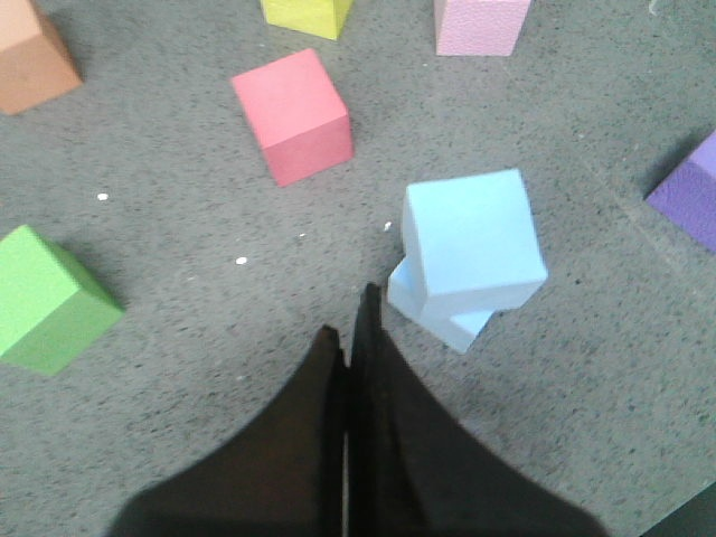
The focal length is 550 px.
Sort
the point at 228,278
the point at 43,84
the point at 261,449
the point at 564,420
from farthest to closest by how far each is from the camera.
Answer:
1. the point at 43,84
2. the point at 228,278
3. the point at 564,420
4. the point at 261,449

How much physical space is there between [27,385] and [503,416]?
0.310 m

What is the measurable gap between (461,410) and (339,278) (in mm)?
118

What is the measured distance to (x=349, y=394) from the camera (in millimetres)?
124

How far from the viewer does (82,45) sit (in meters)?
0.459

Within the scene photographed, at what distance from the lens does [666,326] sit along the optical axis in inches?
14.45

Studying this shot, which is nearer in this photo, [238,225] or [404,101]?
[238,225]

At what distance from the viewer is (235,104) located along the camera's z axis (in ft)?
1.432

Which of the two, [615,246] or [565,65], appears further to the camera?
[565,65]

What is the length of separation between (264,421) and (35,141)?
433mm

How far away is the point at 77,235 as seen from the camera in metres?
0.400

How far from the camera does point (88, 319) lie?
34.9cm

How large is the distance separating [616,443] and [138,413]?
30.2cm

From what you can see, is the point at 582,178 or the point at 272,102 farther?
the point at 582,178

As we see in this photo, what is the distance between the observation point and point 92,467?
345mm

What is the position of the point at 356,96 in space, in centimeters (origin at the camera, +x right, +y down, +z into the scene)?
(-0.2, -11.7, 43.7)

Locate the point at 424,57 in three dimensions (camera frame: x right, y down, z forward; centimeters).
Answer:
(5.3, -15.2, 44.9)

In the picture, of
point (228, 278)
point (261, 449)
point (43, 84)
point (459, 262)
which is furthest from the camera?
point (43, 84)

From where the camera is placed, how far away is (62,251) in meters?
0.368

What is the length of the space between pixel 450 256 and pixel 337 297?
0.437ft

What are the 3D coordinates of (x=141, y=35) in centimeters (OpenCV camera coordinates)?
(-18.2, -17.4, 46.2)

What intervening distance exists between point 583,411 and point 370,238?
17.8 centimetres

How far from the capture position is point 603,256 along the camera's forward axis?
0.385 meters
